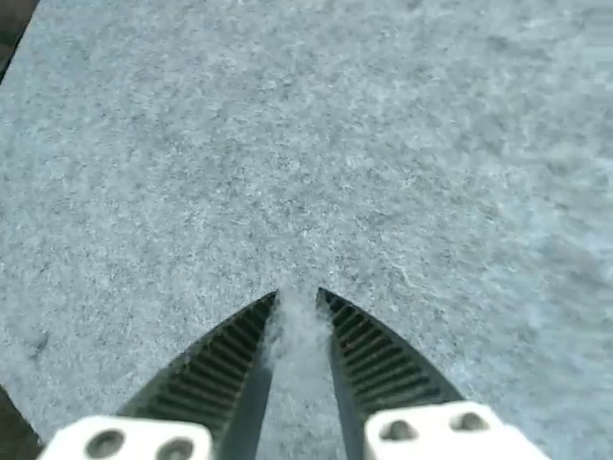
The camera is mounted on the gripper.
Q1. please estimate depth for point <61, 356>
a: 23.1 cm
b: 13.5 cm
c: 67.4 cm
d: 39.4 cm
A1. a

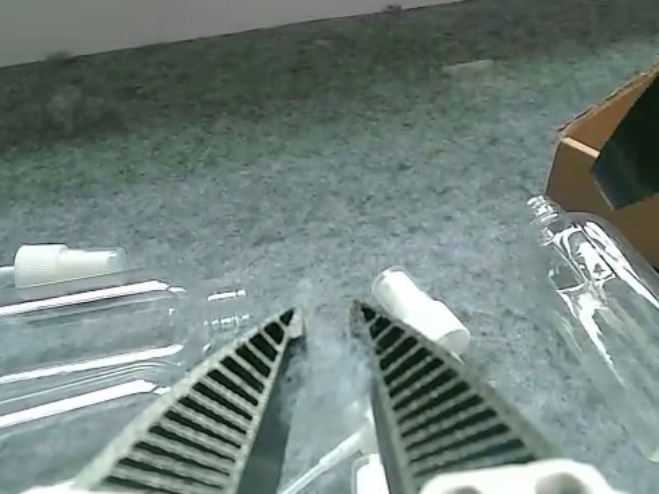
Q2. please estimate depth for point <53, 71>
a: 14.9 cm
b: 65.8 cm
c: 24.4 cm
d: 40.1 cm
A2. d

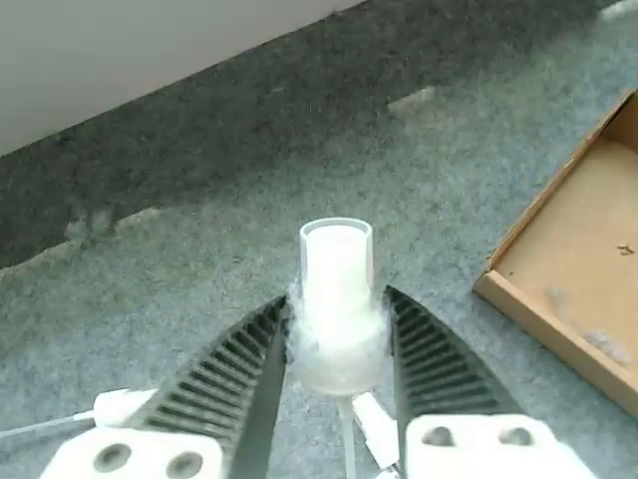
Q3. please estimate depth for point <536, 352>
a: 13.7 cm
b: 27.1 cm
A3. b

